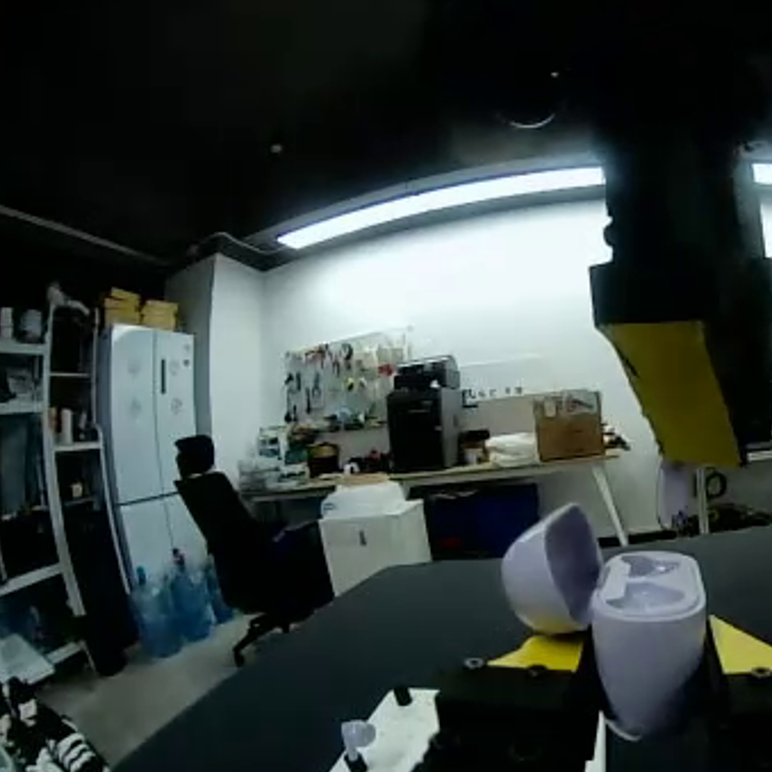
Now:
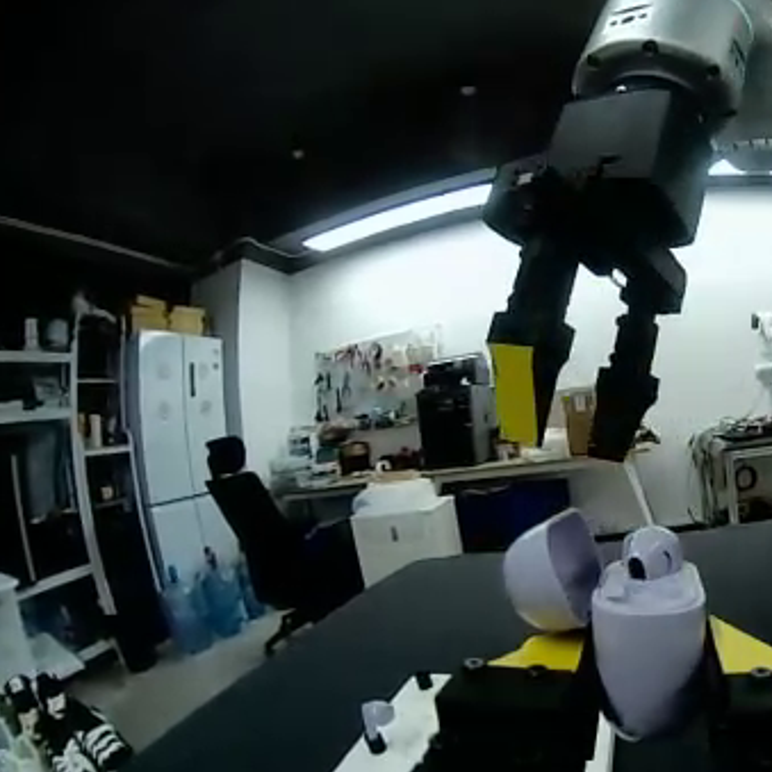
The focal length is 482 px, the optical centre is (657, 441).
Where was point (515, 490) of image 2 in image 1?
[483, 495]
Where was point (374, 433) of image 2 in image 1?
[343, 435]
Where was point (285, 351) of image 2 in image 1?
[256, 349]
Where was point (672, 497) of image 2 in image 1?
[642, 504]
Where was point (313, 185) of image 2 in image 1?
[290, 181]
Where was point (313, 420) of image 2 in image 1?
[282, 420]
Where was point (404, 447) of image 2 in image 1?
[373, 450]
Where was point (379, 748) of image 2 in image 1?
[359, 769]
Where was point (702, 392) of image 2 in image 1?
hidden
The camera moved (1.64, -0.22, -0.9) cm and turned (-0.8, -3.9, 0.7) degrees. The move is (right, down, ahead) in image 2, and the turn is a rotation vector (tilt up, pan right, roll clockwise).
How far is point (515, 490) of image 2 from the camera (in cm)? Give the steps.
Same point in image 1: (483, 495)
Lens distortion: too large to triangulate
Depth ≈ 276.2 cm
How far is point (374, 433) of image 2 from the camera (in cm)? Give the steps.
Same point in image 1: (343, 435)
Lens distortion: too large to triangulate
Depth ≈ 304.4 cm
